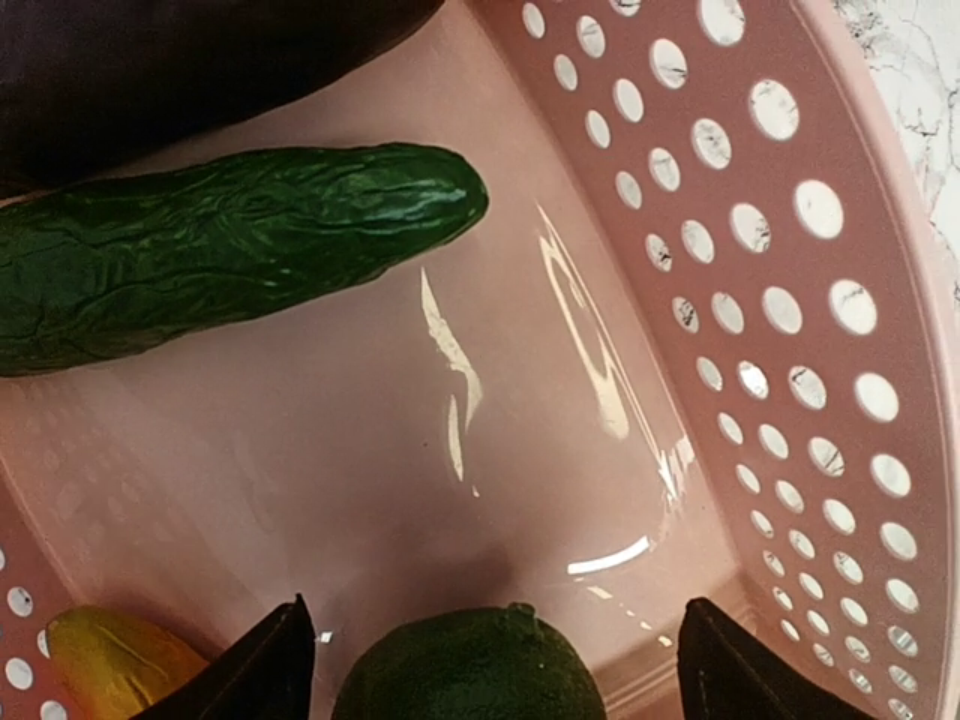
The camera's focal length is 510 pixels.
Input: Seen through the back of a slide of this image, which side holds the pink basket at (665, 389), left or right?
Output: Left.
Input: Relative to the green cucumber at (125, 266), is steering to the right a move away from or toward it?
Output: Away from.
